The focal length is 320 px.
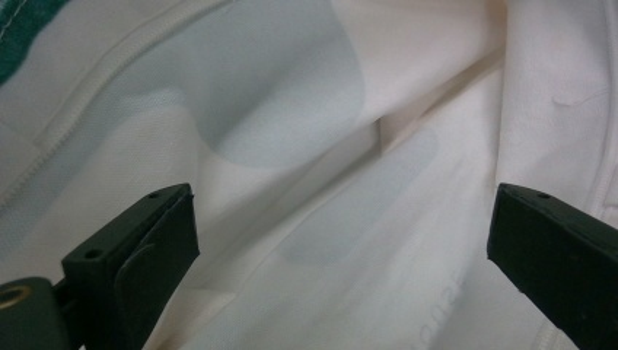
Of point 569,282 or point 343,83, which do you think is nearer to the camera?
point 569,282

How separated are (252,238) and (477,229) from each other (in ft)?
0.39

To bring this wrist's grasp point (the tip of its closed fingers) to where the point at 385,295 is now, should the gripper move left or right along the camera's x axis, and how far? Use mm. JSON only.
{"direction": "right", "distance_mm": 25}

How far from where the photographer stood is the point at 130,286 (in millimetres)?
61

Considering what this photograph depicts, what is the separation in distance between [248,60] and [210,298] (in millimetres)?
115

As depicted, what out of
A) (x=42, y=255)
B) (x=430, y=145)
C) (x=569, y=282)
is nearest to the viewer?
(x=569, y=282)

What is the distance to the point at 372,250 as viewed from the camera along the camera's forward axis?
149 mm

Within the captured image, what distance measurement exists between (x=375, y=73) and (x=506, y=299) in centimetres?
13.4

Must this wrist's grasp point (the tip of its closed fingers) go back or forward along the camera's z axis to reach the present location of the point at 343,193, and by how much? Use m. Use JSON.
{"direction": "forward", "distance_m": 0.029}

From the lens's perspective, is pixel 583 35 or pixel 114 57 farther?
pixel 583 35

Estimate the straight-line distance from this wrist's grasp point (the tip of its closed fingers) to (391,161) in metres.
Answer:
0.05

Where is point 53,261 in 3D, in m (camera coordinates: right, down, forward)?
(-0.079, 0.027, 0.096)

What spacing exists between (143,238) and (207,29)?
10.3cm

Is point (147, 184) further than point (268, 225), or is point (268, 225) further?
point (268, 225)

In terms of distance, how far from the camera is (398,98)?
17.8 centimetres

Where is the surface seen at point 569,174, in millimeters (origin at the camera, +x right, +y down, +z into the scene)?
(128, -1, 154)

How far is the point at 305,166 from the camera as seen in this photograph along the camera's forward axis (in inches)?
6.29

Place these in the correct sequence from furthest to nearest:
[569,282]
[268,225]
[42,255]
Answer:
[268,225] → [42,255] → [569,282]

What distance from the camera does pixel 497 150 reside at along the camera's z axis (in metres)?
0.18

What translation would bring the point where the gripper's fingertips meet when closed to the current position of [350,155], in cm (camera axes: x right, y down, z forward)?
(1.2, -1.8, 5.1)

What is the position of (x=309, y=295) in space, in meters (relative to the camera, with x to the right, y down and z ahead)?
(0.000, 0.051, 0.134)

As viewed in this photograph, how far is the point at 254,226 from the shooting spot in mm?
155

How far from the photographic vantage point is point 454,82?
0.677 feet

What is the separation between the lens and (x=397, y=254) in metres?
0.15

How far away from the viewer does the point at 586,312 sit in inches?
2.54

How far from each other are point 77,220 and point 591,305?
0.452 ft

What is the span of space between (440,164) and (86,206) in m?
0.16
